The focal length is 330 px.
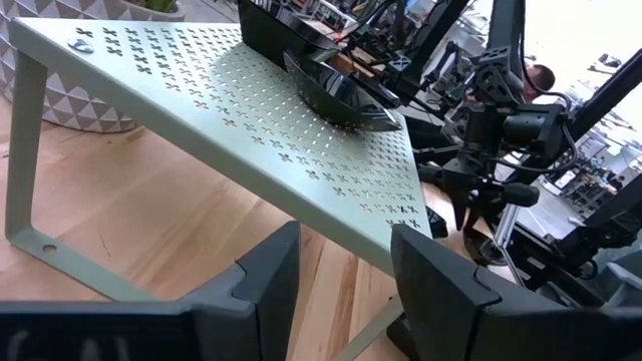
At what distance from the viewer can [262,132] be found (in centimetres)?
17.2

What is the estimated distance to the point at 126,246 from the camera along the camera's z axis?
0.800 ft

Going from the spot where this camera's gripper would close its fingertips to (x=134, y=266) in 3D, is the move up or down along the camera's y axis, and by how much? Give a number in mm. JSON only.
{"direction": "down", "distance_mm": 42}

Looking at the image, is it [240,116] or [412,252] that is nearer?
[412,252]

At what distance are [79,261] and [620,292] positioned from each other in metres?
1.927

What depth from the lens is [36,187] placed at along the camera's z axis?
24.1 cm

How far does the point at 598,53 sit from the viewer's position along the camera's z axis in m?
3.759

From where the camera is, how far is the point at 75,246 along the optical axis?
0.223 metres

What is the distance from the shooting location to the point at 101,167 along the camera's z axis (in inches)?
11.35

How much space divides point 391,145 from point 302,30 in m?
0.144

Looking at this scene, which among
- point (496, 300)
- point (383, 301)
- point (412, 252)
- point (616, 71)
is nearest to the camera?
point (496, 300)

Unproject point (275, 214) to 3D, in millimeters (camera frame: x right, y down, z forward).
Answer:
(-54, 35, 366)

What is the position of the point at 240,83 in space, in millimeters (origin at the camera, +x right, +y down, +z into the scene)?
(-53, -63, 207)

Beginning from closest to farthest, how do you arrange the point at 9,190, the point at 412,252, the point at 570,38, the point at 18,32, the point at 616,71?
1. the point at 412,252
2. the point at 18,32
3. the point at 9,190
4. the point at 616,71
5. the point at 570,38

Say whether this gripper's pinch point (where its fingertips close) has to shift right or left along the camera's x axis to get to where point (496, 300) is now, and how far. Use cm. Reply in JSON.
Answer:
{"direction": "right", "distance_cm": 2.2}

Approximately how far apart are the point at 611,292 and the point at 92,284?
1976 mm

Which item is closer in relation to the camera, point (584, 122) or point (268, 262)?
point (268, 262)

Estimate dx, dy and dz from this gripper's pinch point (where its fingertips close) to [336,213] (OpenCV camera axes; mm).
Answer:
(-4, -5, 45)

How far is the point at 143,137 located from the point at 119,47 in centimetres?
21.5

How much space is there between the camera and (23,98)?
6.28 inches

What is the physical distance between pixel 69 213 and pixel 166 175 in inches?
3.70

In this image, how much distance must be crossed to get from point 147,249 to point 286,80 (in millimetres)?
173

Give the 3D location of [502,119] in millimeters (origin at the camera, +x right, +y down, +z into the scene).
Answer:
(279, -99, 503)

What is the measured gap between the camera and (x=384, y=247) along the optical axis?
0.504 feet

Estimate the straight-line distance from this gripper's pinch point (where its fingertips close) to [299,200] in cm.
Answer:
4.6

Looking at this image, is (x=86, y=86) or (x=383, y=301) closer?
(x=86, y=86)

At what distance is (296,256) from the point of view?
9.0 centimetres
